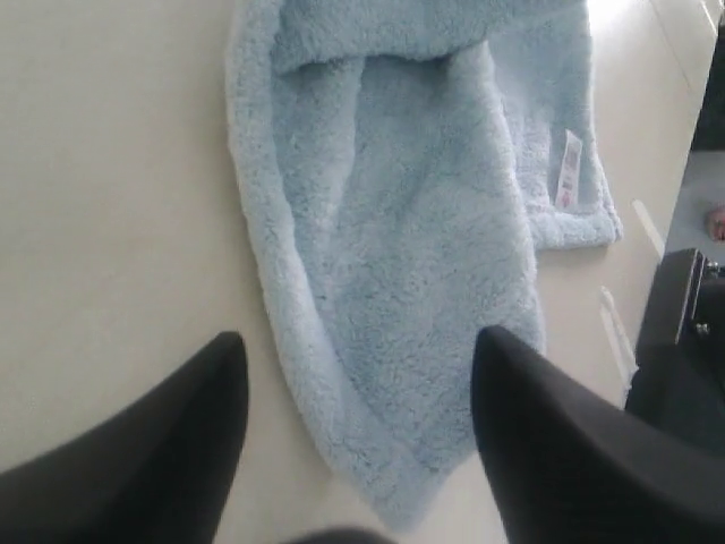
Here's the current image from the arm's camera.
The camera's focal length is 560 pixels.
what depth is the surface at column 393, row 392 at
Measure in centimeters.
Relative to the camera, the surface at column 393, row 392 sits at a depth of 17.9 cm.
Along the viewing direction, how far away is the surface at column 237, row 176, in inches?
The surface at column 237, row 176 lies at roughly 6.8 in from the camera.
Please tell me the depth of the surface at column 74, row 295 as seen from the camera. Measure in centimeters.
From the lens, the surface at column 74, row 295 is about 13.8 cm away.
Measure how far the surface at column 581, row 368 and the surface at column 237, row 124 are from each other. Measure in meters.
From the surface at column 581, row 368 to the surface at column 237, row 124 it is 0.235 m.
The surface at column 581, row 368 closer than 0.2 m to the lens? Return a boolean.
false
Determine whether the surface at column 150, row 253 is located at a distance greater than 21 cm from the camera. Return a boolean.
false
